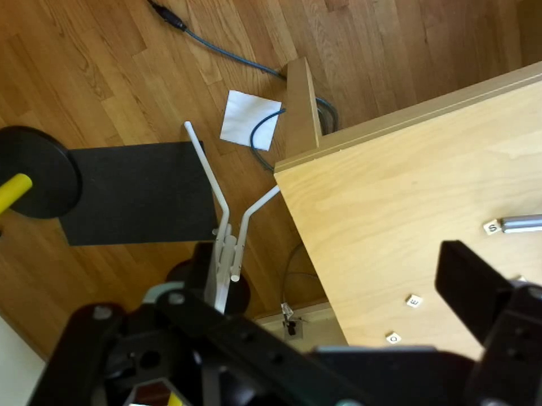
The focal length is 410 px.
Where along the depth axis is point (x=122, y=269), counting from the camera in feet?
Maybe 5.5 feet.
If I'm looking through this camera, how far away is point (x=256, y=190) in feet?
It's 4.8 feet away.
Judging from the image, how far is point (x=109, y=184) from point (x=527, y=37) in feet?
Just about 4.6 feet.
Give the 3D distance separating point (x=172, y=263) and point (x=253, y=138). Report lengths in feet.
2.1 feet
Point (x=226, y=87) is it farther from camera than point (x=109, y=184)? Write 1 for yes and 0 for no.
0
closest to cam between point (x=172, y=263) and point (x=253, y=138)?
Point (x=253, y=138), I think.
Estimate how far point (x=122, y=269) lies from point (x=256, y=190) in the physical scene. Report lengths in feet.
approx 2.2 feet
what depth is point (x=527, y=37) at
Report lengths in feet.
Estimated at 3.9 feet.
